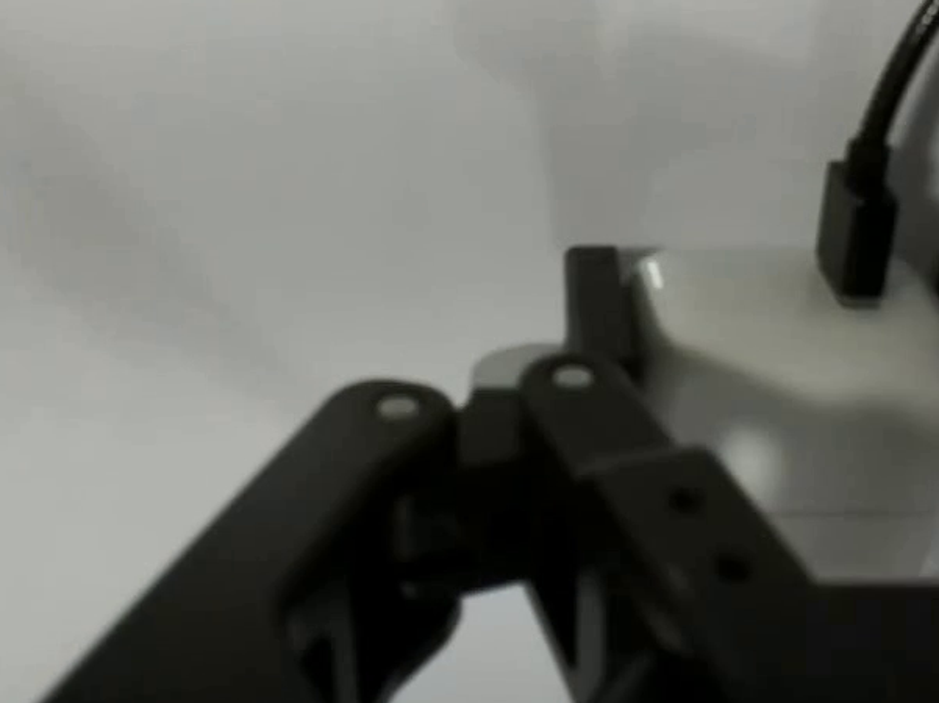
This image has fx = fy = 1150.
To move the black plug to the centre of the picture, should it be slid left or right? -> left
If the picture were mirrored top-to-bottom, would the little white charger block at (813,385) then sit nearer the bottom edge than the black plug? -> no
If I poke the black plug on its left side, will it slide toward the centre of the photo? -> no
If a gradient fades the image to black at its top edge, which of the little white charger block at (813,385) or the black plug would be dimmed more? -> the black plug
